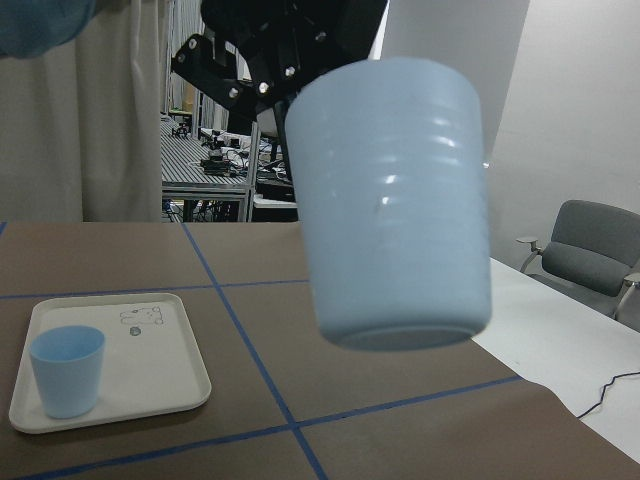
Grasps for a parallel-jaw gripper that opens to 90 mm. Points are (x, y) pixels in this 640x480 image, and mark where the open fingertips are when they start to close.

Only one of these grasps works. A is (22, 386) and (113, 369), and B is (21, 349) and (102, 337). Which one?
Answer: A

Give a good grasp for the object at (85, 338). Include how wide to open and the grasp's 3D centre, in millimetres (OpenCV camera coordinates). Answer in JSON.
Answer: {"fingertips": [[23, 371], [112, 358]], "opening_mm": 90, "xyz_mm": [-288, 144, 528]}

